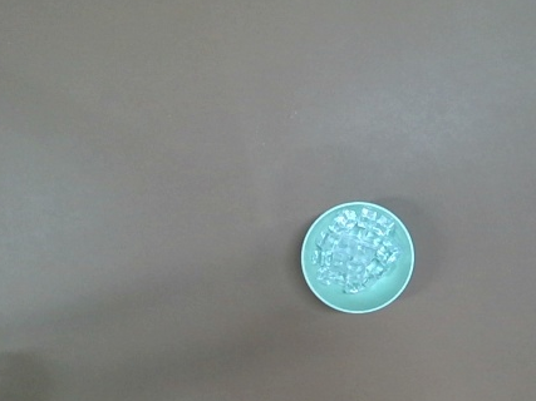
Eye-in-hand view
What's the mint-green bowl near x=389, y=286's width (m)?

About 0.14 m, judging by the image.

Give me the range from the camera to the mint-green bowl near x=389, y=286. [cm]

Its depth is about 60 cm.

